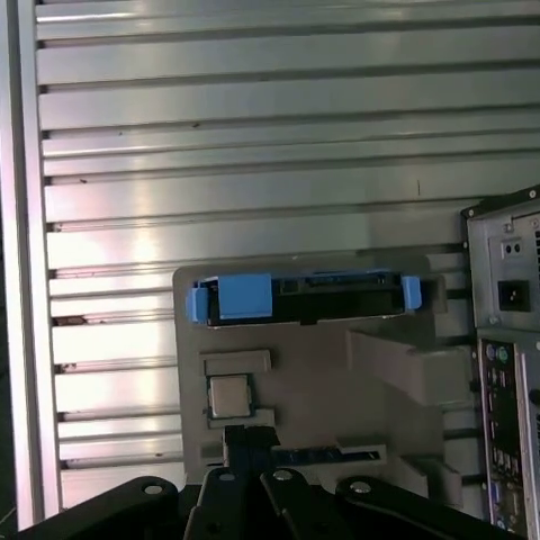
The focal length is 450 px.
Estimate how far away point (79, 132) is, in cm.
38.3
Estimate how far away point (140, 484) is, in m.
0.108
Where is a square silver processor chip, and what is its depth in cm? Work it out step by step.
Pixel: (228, 394)
Opposite edges: (228, 376), (231, 417)
Span in the image = √((231 − 228)² + (417 − 376)²) = 41 px
Physical span ≈ 3.2 cm
Distance = focal length × physical span / span in the image = 450 × 3.2 / 41 = 35.1 cm
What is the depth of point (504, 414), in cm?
34.2
